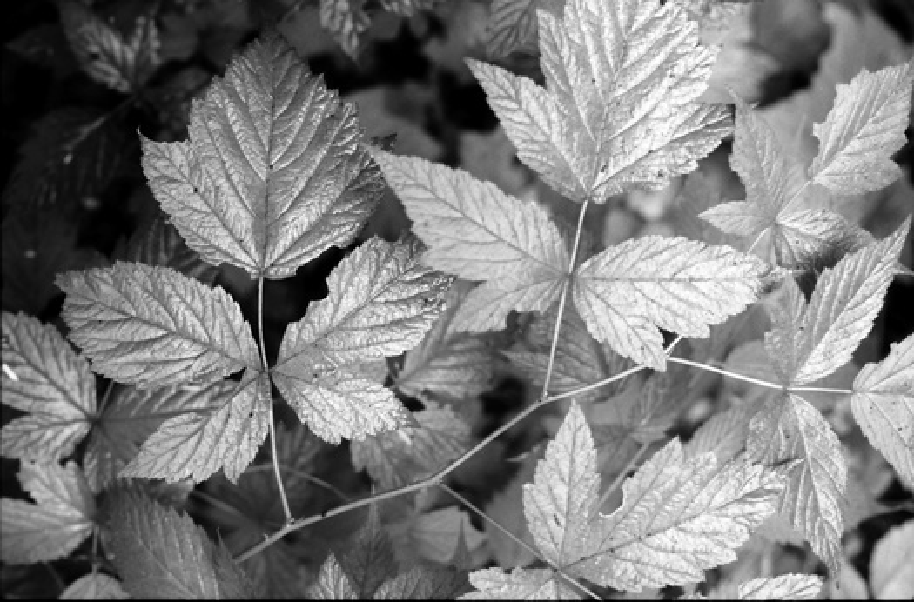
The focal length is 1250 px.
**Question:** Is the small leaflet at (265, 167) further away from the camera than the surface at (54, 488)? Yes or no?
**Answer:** no

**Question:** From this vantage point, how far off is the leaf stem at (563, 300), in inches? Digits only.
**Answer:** 14.6

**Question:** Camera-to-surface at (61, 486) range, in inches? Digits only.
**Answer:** 17.2

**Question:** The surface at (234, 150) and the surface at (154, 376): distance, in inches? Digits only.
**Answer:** 2.8

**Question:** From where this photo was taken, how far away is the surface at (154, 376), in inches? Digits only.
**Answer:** 14.6

